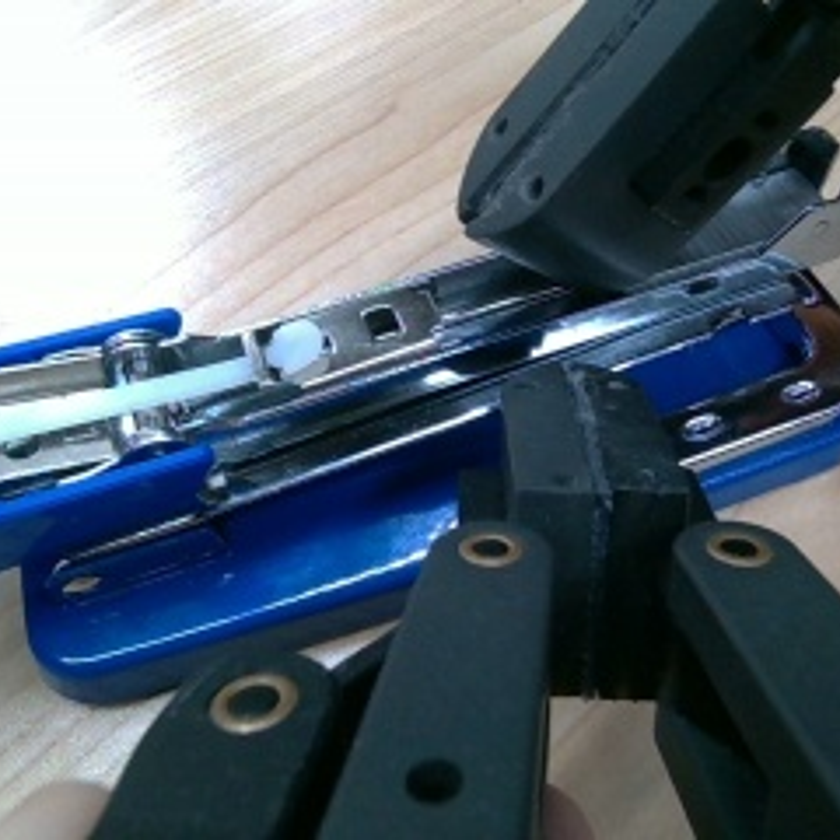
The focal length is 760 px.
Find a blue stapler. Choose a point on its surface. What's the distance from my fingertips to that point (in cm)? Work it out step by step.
Where the fingertips would meet: pixel (557, 433), depth ≈ 11.2 cm
Blue stapler: pixel (204, 481), depth ≈ 9.2 cm
Forward = object depth - fingertip depth = 9.2 - 11.2 = -2.0 cm
Right of the fingertips ≈ -4.4 cm
Down from the fingertips ≈ 0.5 cm
Total distance = sqrt(forward^2 + right^2 + down^2) = sqrt((-2.0)^2 + (-4.4)^2 + 0.5^2) = 4.9 cm
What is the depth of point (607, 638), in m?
0.066
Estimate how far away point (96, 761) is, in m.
0.099
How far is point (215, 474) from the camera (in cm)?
9.9
